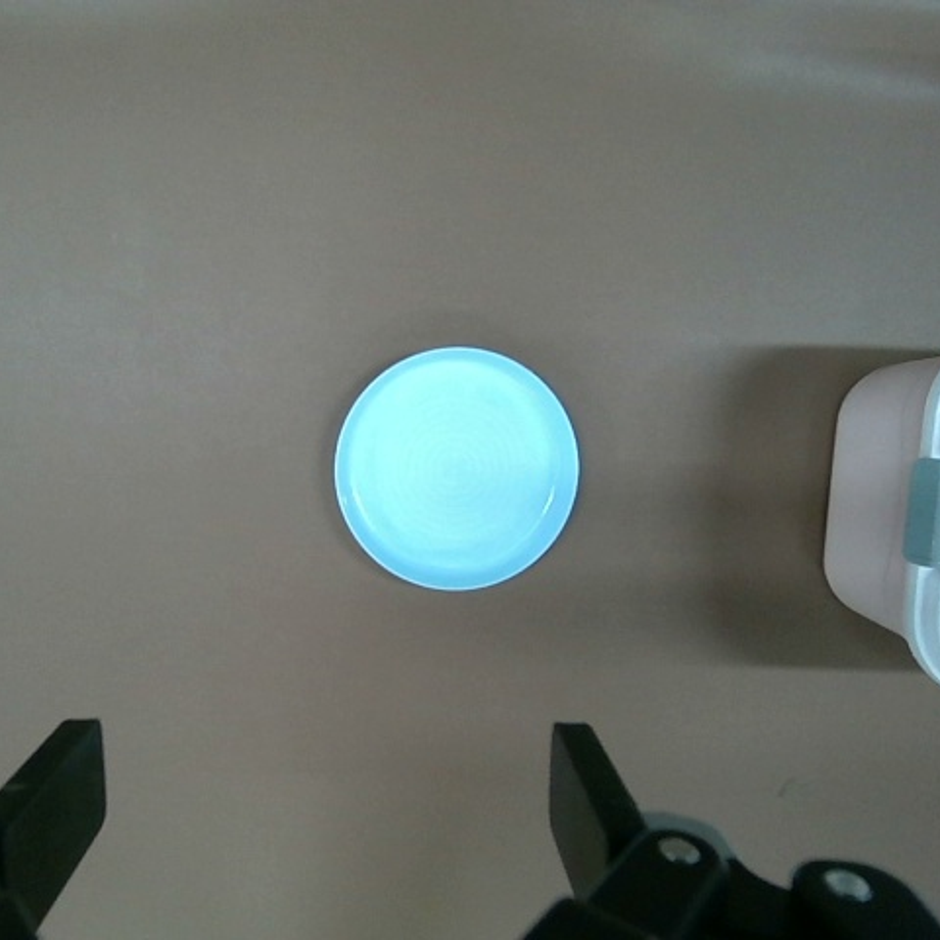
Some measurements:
**Which vertical adjustment, up or down in the camera picture, aims the jaws straight at the light blue plate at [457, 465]? Format: JSON**
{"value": "up"}

**In the photo, does the light blue plate appear to the left of the hand? Format: JSON**
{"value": false}

**What's the approach distance from the fingertips to the light blue plate? Use mm. A rough figure will do. Format: JSON**
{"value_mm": 433}

